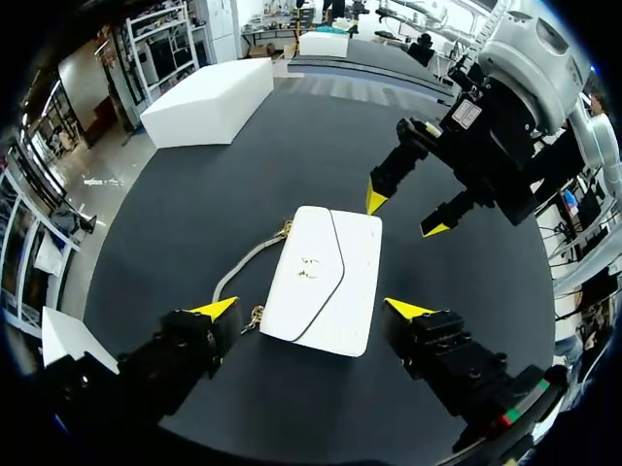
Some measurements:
width of the bag: 13.2 cm
estimated depth of the bag: 25.3 cm
